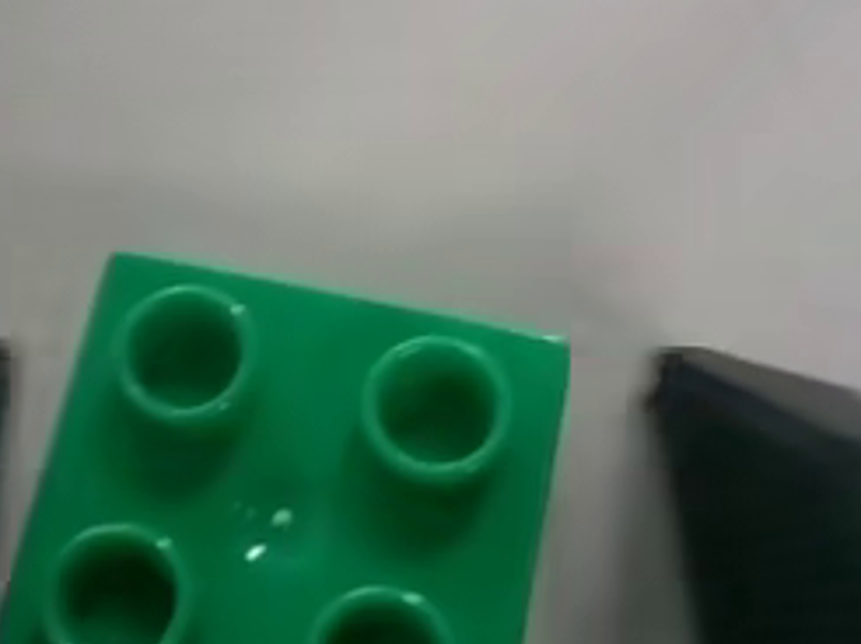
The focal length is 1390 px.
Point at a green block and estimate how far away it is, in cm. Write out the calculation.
Position in the image: (285, 544)
Endpoints: (31, 501), (531, 605)
Apparent size = sqrt((531 - 31)^2 + (605 - 501)^2) = 511 px
Real size: about 3.3 cm
Depth = focal length * real size / apparent size = 1390 * 3.3 / 511 = 9.0 cm
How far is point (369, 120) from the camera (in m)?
0.12
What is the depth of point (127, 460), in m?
0.09
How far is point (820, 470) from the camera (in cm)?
7.9
